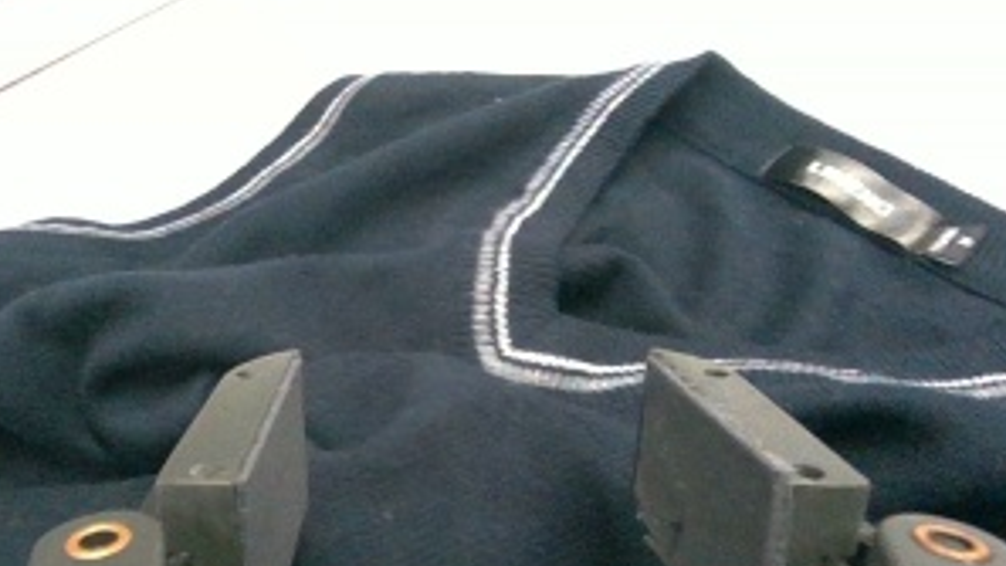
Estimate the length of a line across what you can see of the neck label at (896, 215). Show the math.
Real span ≈ 6.3 cm
Endpoints: (786, 153), (966, 254)
Apparent span = √((966 - 786)² + (254 - 153)²) = 206 px
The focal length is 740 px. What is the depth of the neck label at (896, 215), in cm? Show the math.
Distance from the camera = focal length · real span / apparent span = 740 · 6.3 / 206 = 22.6 cm
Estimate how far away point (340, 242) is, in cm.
24.7
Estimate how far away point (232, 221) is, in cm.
25.2
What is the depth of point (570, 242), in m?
0.226
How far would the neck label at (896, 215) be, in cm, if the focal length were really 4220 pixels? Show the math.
Distance from the camera = focal length · real span / apparent span = 4220 · 6.3 / 206 = 129.1 cm
